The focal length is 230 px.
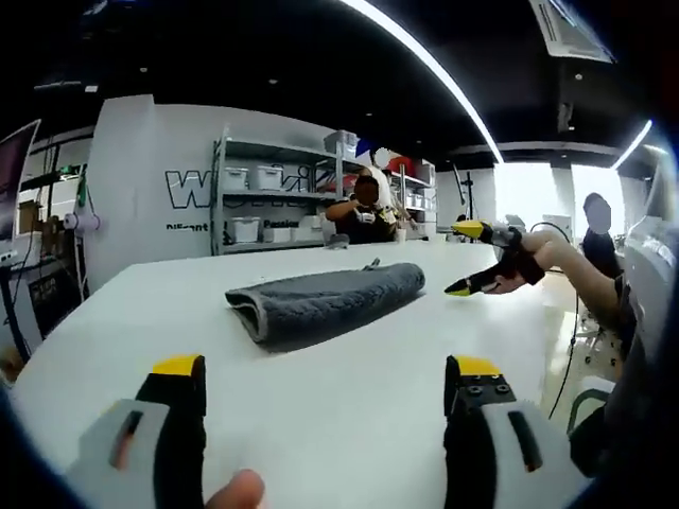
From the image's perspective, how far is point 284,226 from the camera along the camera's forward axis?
3288 millimetres

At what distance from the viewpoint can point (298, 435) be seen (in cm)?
11.5

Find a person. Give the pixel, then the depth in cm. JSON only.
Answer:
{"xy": [366, 212], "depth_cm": 182.0}

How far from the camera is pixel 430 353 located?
0.706 feet

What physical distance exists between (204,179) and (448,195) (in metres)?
6.42

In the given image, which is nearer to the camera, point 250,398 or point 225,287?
point 250,398

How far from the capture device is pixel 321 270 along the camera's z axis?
0.68 m

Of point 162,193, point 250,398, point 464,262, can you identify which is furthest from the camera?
point 162,193

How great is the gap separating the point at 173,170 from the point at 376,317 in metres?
2.93

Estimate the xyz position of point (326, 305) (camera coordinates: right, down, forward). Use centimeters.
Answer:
(-1.1, 6.0, 27.2)

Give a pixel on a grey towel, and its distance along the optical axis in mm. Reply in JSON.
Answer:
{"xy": [324, 300], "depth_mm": 280}

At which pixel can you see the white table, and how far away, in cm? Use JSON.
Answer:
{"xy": [350, 414], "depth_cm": 13.8}

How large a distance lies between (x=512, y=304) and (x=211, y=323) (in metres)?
0.52

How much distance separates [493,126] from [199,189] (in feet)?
18.41

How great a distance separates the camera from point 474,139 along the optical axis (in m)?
4.11

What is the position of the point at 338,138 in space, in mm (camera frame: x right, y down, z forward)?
(57, -1843, 3119)

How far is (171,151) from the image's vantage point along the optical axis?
1.99m

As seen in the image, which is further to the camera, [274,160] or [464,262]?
[274,160]

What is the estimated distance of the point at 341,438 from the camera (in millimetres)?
113

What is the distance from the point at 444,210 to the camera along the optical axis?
624.3 cm
